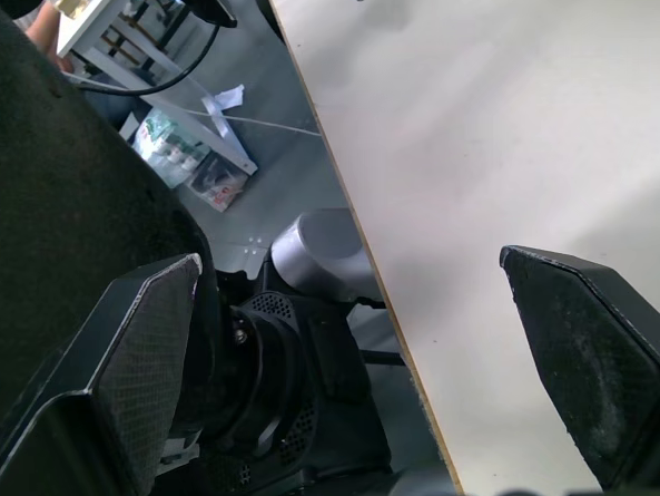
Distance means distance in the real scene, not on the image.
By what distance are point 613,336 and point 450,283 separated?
8.4 centimetres

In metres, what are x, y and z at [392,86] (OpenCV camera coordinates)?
(0.032, -0.083, 0.222)

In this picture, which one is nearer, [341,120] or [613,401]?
[613,401]

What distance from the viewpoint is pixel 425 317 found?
151 mm

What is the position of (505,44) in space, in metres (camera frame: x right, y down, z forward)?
(0.074, -0.086, 0.182)

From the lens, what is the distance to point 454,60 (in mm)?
199

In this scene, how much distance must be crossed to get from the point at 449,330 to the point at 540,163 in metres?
0.066

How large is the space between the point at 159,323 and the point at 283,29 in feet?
0.999

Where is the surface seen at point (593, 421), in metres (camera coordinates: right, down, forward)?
(0.043, 0.029, 0.072)

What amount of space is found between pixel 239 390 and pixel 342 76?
20.2cm

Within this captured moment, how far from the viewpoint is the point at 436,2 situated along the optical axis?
22.4 cm

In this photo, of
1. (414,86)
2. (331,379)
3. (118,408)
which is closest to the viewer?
(118,408)

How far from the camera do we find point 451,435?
0.125 meters

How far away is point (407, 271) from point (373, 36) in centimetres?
15.5

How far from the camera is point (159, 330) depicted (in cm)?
7.7

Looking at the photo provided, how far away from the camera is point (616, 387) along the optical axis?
6.6cm

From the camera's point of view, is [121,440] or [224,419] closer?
[121,440]

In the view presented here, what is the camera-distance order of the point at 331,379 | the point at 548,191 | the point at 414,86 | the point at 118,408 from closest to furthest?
1. the point at 118,408
2. the point at 548,191
3. the point at 414,86
4. the point at 331,379

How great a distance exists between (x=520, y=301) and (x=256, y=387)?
0.219 meters

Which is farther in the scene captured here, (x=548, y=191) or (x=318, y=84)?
(x=318, y=84)

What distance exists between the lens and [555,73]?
160 millimetres

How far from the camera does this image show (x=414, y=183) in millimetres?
184

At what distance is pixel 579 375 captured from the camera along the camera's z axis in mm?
75
